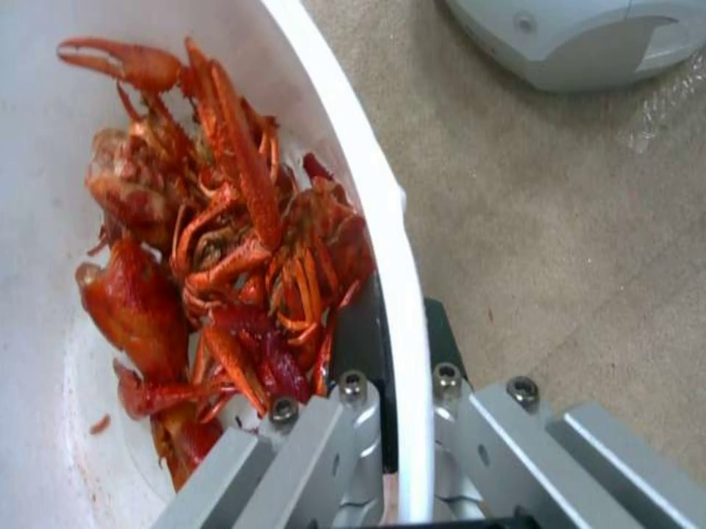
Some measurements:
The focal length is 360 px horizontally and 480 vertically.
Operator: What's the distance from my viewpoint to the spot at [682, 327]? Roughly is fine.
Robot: ~55 cm
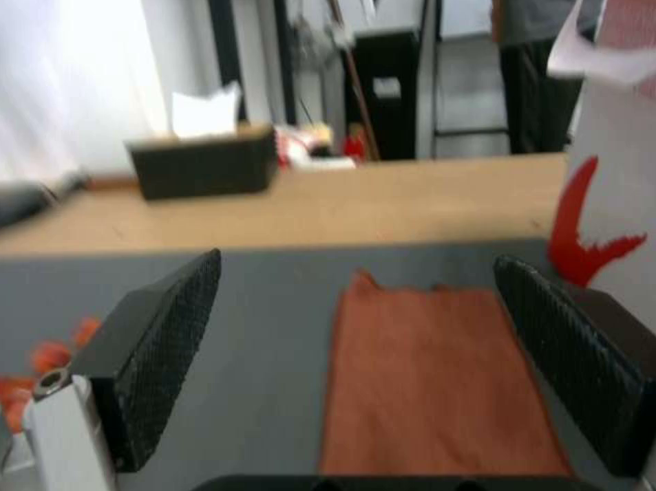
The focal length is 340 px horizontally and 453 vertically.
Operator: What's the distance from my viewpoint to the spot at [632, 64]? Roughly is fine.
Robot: ~26 cm
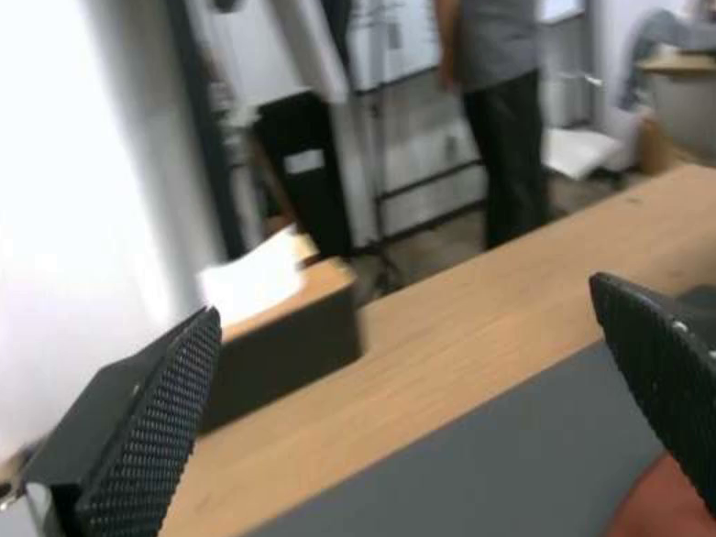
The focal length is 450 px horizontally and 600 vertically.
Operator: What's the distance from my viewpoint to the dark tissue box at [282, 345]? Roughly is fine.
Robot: ~50 cm
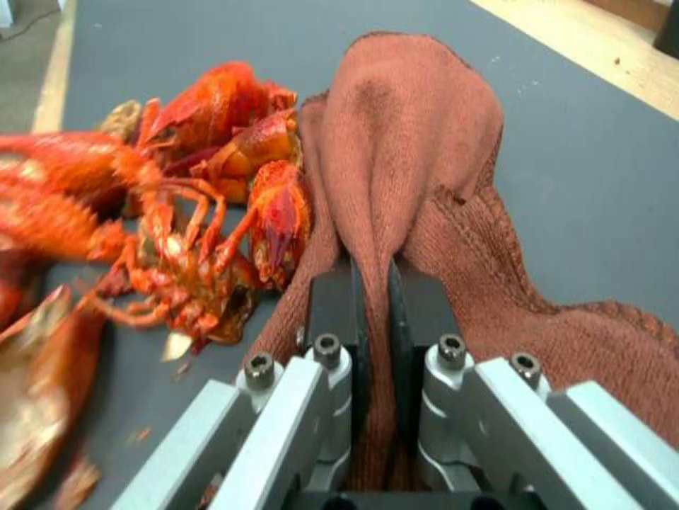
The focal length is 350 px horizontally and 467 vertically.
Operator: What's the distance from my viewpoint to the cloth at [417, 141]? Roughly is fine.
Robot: ~13 cm
